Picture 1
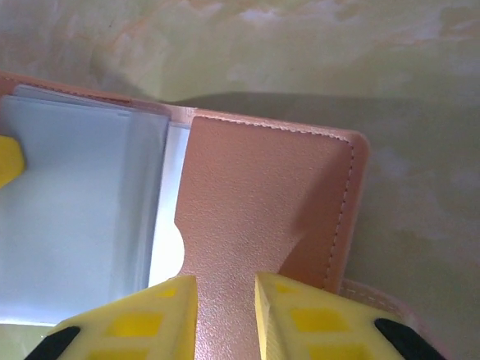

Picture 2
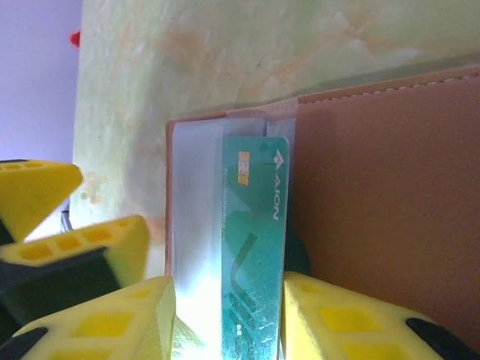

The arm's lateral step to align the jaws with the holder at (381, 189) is 4.1 centimetres right.
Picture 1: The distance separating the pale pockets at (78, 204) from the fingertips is 6.9 centimetres.
